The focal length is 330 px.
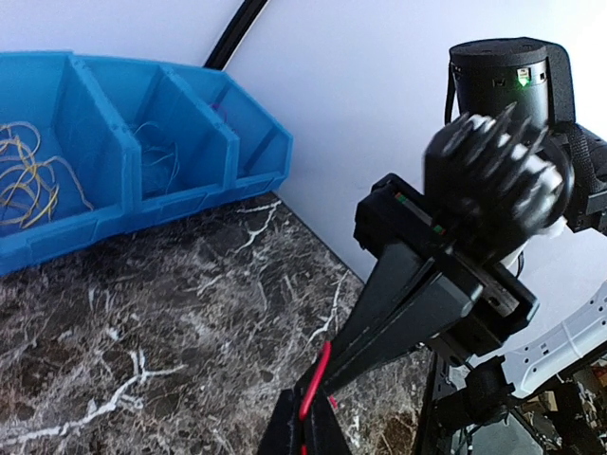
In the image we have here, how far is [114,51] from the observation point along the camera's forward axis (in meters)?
0.403

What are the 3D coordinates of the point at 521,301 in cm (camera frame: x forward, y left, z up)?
(11.9, -10.1, -3.3)

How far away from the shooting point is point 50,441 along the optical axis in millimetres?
162

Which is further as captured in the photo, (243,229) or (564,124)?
(243,229)

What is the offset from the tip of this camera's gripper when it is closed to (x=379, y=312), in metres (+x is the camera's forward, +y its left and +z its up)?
(0.037, -0.032, 0.019)

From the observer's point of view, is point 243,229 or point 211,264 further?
point 243,229

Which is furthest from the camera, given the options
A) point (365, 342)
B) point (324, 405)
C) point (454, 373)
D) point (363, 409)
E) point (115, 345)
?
point (454, 373)

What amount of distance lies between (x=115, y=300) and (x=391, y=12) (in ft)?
1.947

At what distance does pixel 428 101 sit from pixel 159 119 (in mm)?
436

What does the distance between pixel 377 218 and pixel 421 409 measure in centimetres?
43.6

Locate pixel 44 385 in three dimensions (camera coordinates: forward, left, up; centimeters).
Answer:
(18.7, 20.4, -12.7)

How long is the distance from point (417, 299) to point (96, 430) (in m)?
0.258

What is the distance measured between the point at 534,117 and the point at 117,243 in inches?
15.18

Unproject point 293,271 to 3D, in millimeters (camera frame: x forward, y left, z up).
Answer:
(481, 3, -63)

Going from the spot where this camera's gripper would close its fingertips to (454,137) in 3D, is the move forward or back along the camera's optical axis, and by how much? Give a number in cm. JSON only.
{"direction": "back", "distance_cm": 2.3}

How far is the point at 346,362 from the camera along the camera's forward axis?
0.127 metres

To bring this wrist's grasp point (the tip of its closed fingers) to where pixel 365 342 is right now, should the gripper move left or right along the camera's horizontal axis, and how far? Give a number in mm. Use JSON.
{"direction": "right", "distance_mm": 26}

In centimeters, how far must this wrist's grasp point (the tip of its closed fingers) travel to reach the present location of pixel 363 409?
34.5

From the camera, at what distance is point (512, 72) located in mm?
122

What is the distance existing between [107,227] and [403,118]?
480mm

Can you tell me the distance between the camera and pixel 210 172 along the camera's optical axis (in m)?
0.416

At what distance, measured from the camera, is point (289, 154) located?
1.738 ft

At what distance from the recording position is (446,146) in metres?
0.070

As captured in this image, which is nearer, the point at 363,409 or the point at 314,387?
the point at 314,387

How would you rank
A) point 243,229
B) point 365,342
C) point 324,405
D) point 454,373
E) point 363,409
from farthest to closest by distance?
point 454,373 → point 243,229 → point 363,409 → point 365,342 → point 324,405

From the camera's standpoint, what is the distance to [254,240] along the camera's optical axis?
47.5 centimetres

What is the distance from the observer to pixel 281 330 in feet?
1.281
